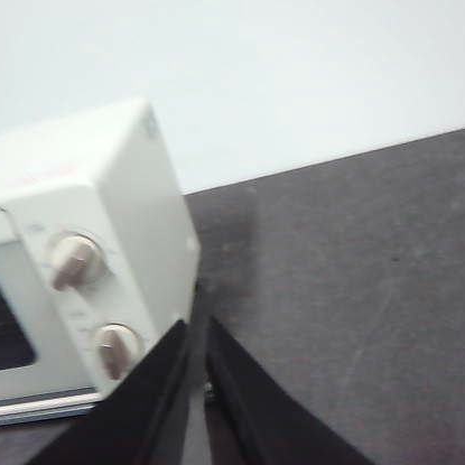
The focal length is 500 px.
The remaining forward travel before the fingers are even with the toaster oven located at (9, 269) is twenty centimetres.
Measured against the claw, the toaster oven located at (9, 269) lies left.
